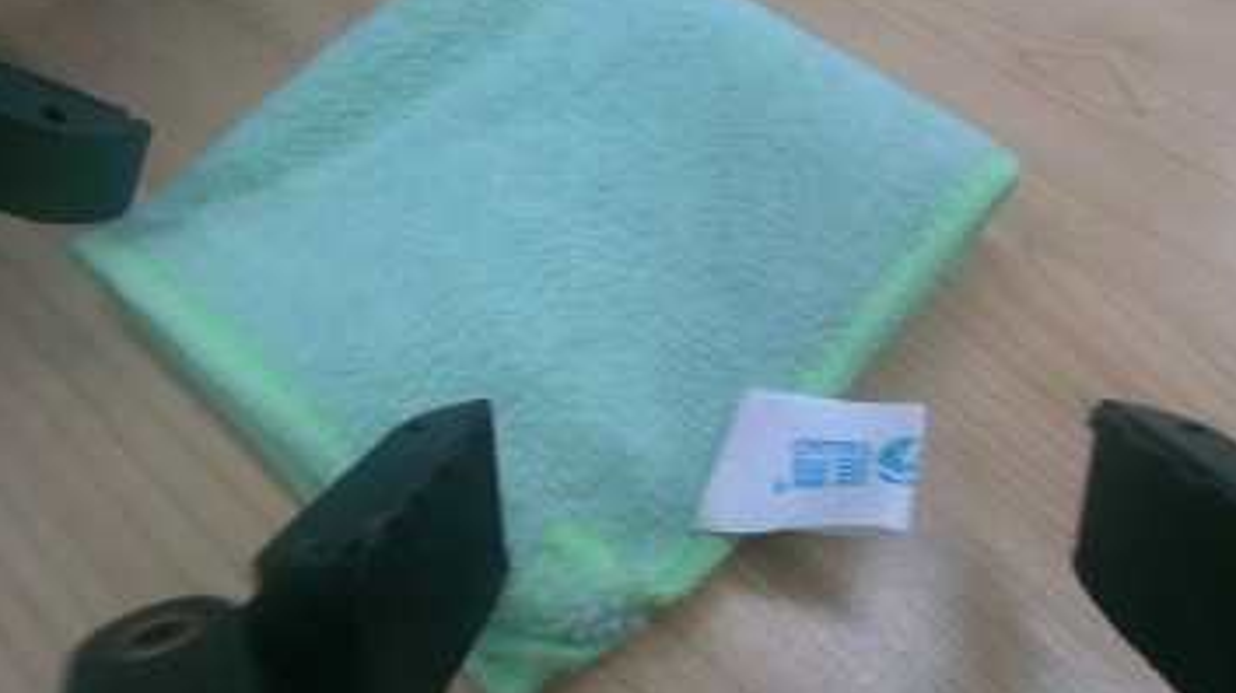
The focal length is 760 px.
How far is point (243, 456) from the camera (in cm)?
13.5
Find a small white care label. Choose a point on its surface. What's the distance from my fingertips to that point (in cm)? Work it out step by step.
Where the fingertips would meet: pixel (783, 442), depth ≈ 11.2 cm
Small white care label: pixel (821, 456), depth ≈ 11.1 cm
Forward = object depth - fingertip depth = 11.1 - 11.2 = -0.1 cm
Right of the fingertips ≈ 0.5 cm
Down from the fingertips ≈ 0.2 cm
Distance = √(forward² + right² + down²) = √((-0.1)² + 0.5² + 0.2²) = 0.5 cm
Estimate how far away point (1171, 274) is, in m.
0.15
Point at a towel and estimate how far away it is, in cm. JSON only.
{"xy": [582, 204], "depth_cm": 13.3}
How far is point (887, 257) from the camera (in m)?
0.12
